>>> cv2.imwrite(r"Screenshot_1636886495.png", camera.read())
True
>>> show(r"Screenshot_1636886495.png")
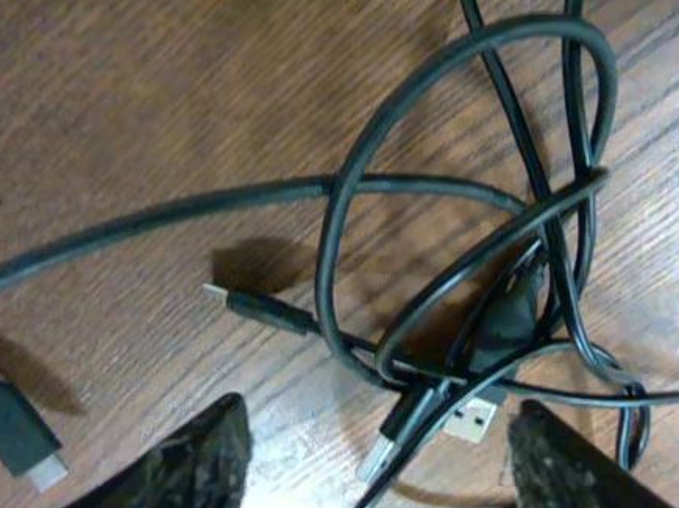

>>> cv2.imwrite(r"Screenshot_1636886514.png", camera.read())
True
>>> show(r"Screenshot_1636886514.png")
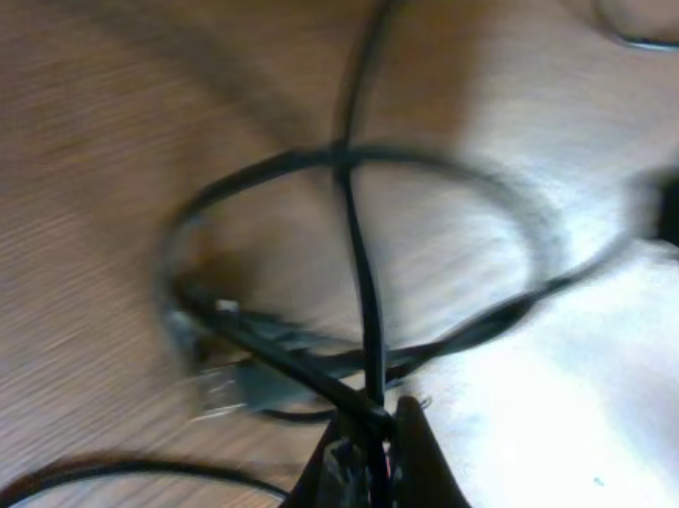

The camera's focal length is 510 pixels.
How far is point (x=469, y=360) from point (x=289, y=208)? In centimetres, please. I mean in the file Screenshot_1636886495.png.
6.2 centimetres

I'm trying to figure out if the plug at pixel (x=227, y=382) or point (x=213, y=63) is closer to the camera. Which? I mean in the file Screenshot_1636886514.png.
Point (x=213, y=63)

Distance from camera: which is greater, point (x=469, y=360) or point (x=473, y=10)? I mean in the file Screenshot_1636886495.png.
Point (x=469, y=360)

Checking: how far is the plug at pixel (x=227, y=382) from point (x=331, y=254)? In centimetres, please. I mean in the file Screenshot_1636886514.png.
5.1 centimetres

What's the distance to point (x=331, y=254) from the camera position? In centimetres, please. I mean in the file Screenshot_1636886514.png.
16.2 centimetres

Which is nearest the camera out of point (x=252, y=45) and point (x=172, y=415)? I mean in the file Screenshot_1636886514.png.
Point (x=252, y=45)

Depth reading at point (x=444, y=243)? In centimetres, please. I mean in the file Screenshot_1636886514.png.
17.7 centimetres

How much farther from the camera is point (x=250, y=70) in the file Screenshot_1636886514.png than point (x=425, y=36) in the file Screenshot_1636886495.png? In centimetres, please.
2.2 centimetres

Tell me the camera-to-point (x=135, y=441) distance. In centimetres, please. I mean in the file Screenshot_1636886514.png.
15.6 centimetres

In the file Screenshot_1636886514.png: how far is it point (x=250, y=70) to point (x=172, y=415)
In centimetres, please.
10.3 centimetres

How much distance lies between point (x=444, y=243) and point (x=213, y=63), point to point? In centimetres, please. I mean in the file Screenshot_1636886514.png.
9.4 centimetres

